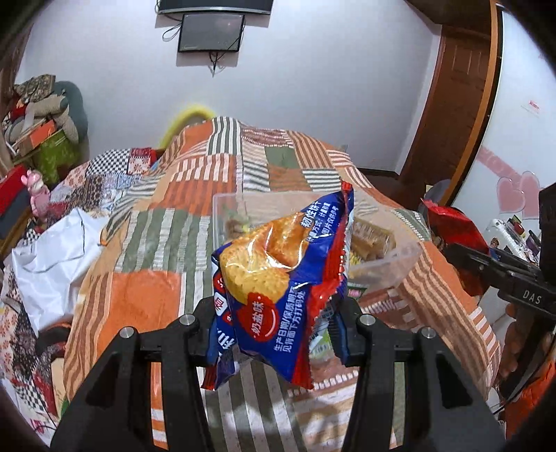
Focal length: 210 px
When you look at this photo, can you tell me which of the two, the point at (140,237) or the point at (246,304), is positioned farther away from the camera that took it? Answer in a sentence. -> That's the point at (140,237).
Is it the case that the point at (229,294) is closer to the camera than the point at (322,105)? Write 1 for yes and 0 for no. -> 1
Tell me the distance between the camera and the point at (387,261). Tell me briefly. -> About 22.0 cm.
How far back from the lens is the point at (343,401)? Answer in a sentence. -> I'd say 14.4 cm.
depth of the point at (218,213)
Answer in a sentence. -> It's about 26.1 cm away.
What distance is there between the point at (140,237) and the point at (229,294)? Tell me briefly. -> Somewhere around 28.2 cm.
